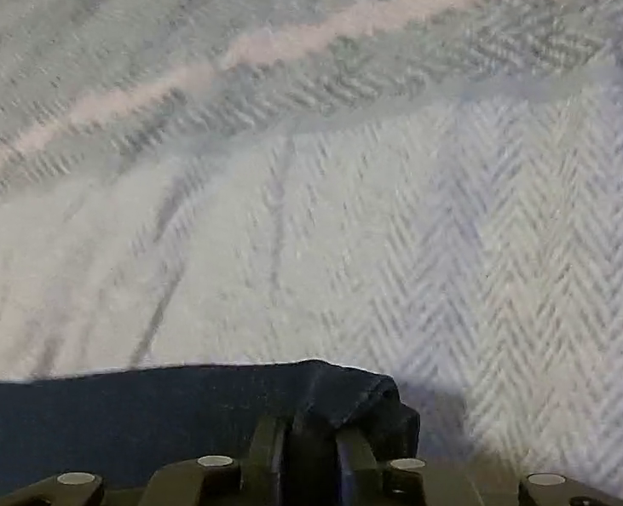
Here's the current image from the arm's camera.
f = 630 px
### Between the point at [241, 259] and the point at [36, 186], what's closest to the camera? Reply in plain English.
The point at [241, 259] is closer.

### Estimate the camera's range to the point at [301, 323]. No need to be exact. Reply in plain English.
Estimated at 22 cm.

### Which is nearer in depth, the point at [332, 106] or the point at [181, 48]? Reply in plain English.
The point at [332, 106] sits closer.

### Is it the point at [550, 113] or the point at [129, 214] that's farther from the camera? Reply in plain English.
The point at [129, 214] is deeper.

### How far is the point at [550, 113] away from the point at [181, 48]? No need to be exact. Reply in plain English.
Somewhere around 23 cm.

